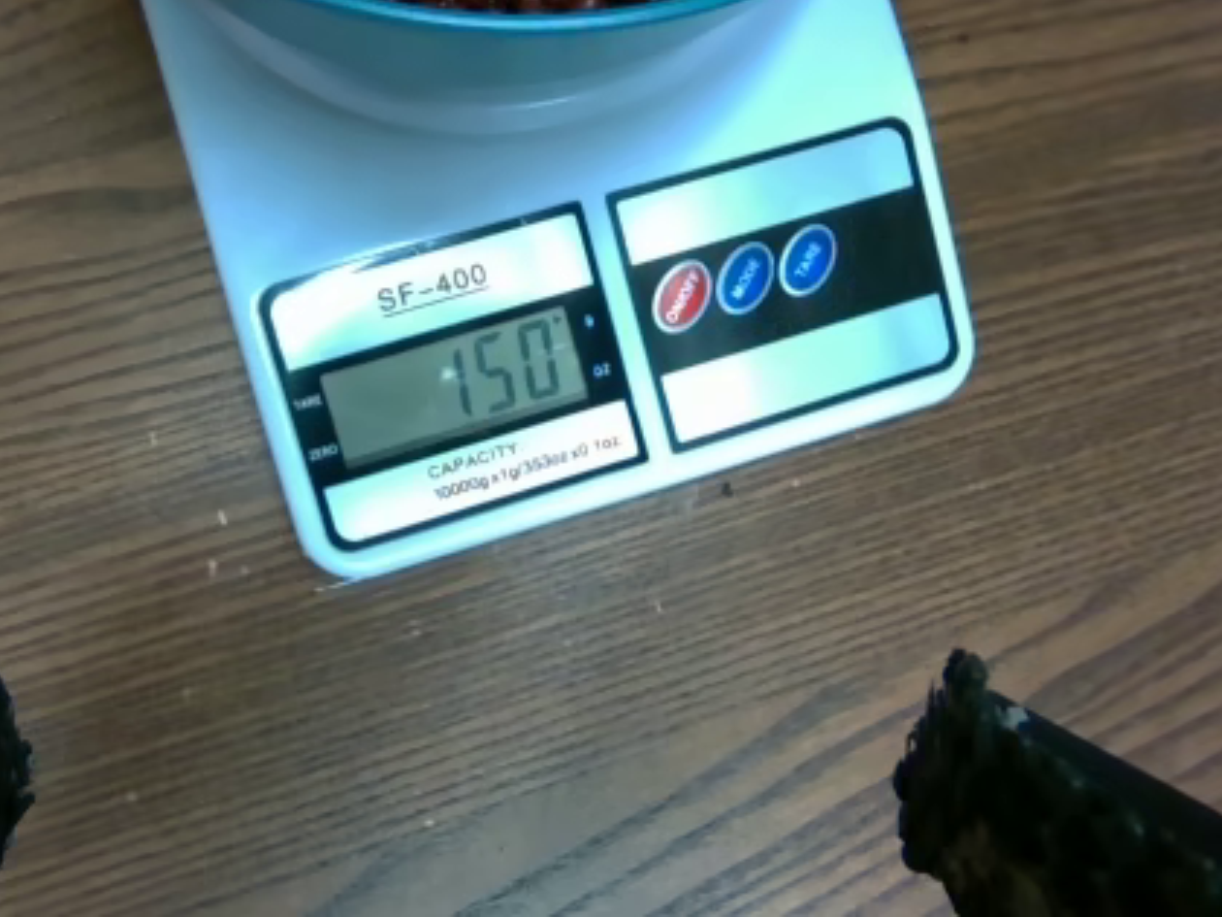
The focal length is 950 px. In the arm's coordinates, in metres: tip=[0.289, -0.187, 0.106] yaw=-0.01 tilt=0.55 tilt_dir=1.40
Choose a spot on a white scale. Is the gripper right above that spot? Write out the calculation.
White scale: at (583, 304)
Where the gripper would land: (433, 592)
Error right in the image ≈ 0.029 m
Error up in the image ≈ 0.061 m
Image right, in the arm's axes = (cos(yaw), sin(yaw)) = (cos(-0.01), sin(-0.01)) = (1.000, -0.010)
Image up, in the arm's axes = (-sin(yaw), cos(yaw)) = (0.010, 1.000)
Move = error right * image right + error up * image up = 0.029 * (1.000, -0.010) + 0.061 * (0.010, 1.000) = (0.030, 0.061) m
Goal = tip + move = (0.289, -0.187) + (0.030, 0.061) = (0.319, -0.126) m
Length of the move = sqrt(0.030^2 + 0.061^2) = 0.068 m
Lined up (within 0.02 m)? 0.068 >= 0.02, so no
